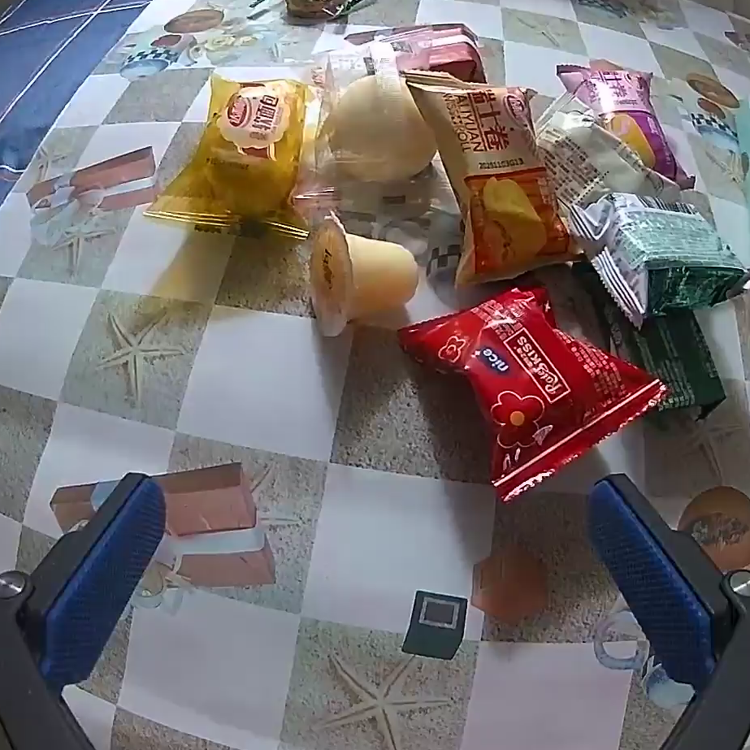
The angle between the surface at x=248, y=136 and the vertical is 65°.
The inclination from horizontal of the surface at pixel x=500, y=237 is 48°.
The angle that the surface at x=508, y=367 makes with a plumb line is 80°.
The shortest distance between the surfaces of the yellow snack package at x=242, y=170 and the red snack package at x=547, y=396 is 2.7in.
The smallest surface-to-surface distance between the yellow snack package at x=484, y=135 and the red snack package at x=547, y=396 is 0.5in.
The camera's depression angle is 70°.
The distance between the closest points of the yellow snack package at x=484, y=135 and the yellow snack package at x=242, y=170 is 2.0in.
